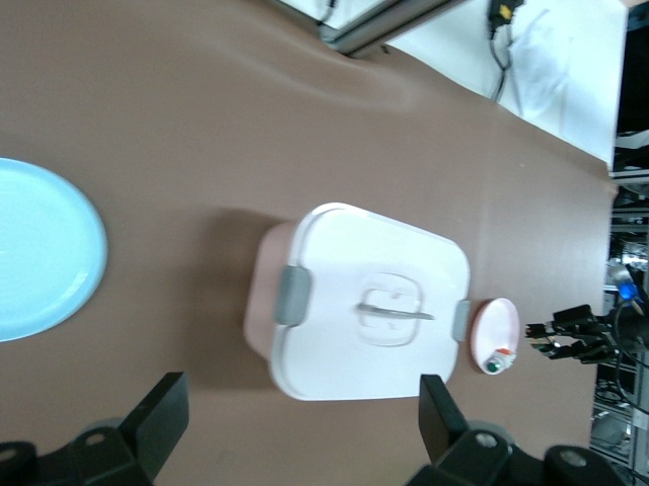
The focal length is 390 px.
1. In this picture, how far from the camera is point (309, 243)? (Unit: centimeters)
Depth: 44.6 cm.
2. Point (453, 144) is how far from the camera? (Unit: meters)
It's about 0.830 m away.
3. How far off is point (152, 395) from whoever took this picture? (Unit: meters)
0.130 m.
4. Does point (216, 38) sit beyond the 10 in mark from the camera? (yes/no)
Yes
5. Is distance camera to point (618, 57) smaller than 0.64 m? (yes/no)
No
